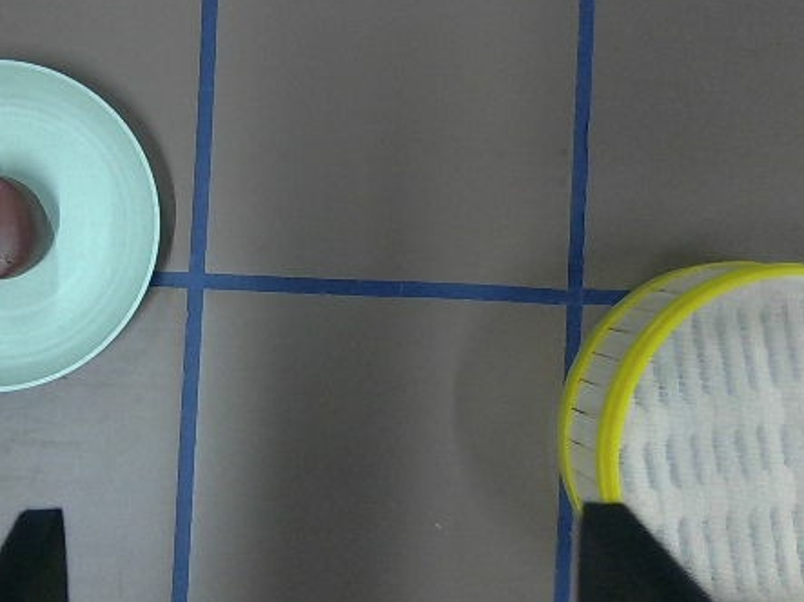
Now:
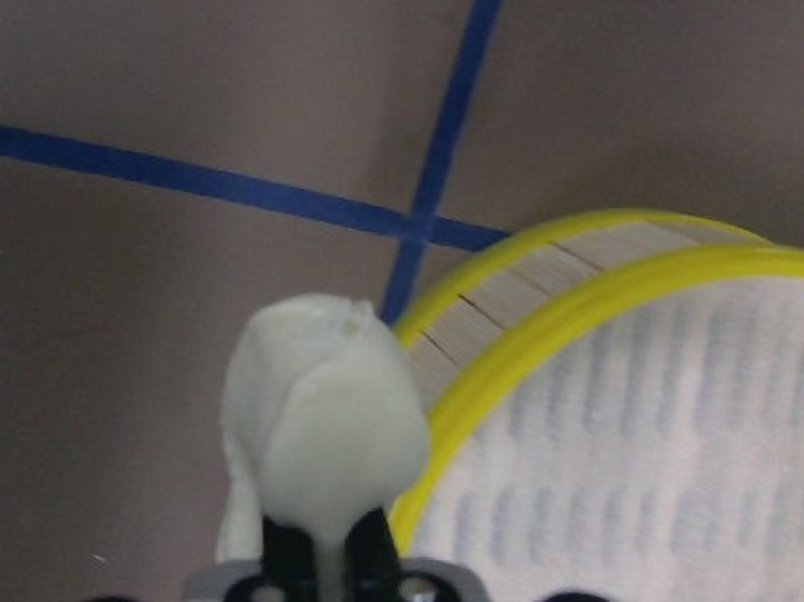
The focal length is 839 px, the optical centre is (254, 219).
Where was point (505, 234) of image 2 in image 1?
[627, 292]
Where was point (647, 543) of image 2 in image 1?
[769, 462]
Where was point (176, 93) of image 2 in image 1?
[428, 249]
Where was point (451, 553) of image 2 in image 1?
[647, 482]
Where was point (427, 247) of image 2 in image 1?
[583, 307]
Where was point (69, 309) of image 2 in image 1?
[393, 375]
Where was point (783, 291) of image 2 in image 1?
[798, 291]
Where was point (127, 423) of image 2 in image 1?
[436, 439]
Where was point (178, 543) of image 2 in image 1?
[479, 512]
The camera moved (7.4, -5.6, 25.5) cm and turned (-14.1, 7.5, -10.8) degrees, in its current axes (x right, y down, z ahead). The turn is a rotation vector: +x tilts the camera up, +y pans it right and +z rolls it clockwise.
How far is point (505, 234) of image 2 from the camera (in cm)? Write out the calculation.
Same point in image 1: (627, 292)
Lens distortion: small
With the camera's turn undone = (627, 292) rotated by (14.1, -7.5, 10.8) degrees = (502, 142)
Shift in y = 142 − 234 = -92 px
Pixels from centre = 142 − 219 = -77 px
Depth = (focal length × move down − pixels from centre × move ahead) ÷ shift = (839 × (-5.6) − (-77) × 25.5) ÷ (-92) = (-4698.4 − (-1963.5)) ÷ (-92) = -2734.9 ÷ (-92) = 29.7 cm
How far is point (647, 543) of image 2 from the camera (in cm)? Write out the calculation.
Same point in image 1: (769, 462)
Lens distortion: small
With the camera's turn undone = (769, 462) rotated by (14.1, -7.5, 10.8) degrees = (579, 313)
Shift in y = 313 − 543 = -230 px
Pixels from centre = 313 − 219 = 94 px
Depth = (focal length × move down − pixels from centre × move ahead) ÷ shift = (839 × (-5.6) − 94 × 25.5) ÷ (-230) = (-4698.4 − 2397) ÷ (-230) = -7095.4 ÷ (-230) = 30.8 cm
